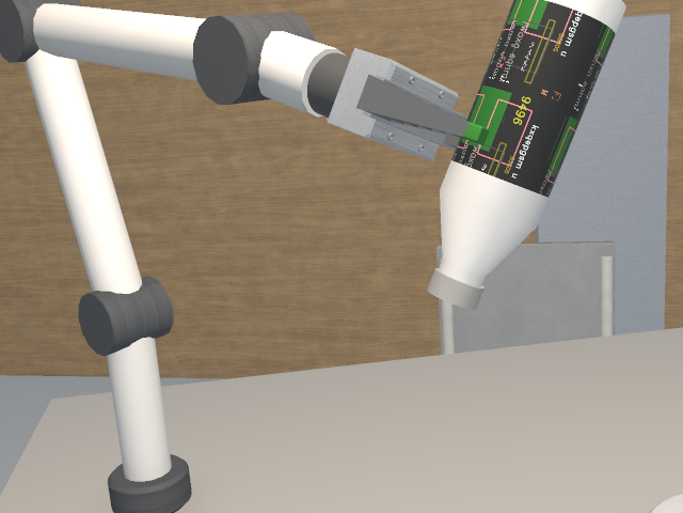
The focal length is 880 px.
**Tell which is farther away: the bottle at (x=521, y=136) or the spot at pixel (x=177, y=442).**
spot at pixel (x=177, y=442)

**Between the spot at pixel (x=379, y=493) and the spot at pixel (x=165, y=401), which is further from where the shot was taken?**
spot at pixel (x=165, y=401)

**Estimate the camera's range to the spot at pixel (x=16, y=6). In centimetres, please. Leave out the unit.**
77.1

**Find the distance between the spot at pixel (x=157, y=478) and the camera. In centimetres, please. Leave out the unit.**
84.5

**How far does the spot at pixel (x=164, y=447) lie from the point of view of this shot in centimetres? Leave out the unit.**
84.9

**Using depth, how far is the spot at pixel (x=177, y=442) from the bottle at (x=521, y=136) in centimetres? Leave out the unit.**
66.8

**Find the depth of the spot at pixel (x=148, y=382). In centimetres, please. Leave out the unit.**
82.4

